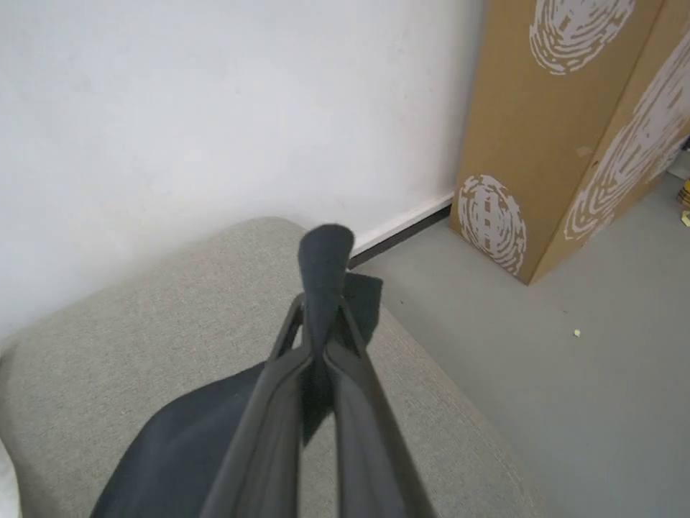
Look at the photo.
[request] Compare the depth of the white wall at (150, 108) and the grey floor at (616, 359); which is closer to the camera?
[reply] the white wall
[request] how far between the grey floor at (616, 359) and the white wall at (150, 108)
Measure in cm. Write numbers in words.
[reply] eighty-eight centimetres
[request] Please tell me the depth of the spot at (652, 126) as seen from the camera. Measure in cm. Write numbers in words.
[reply] sixty-one centimetres
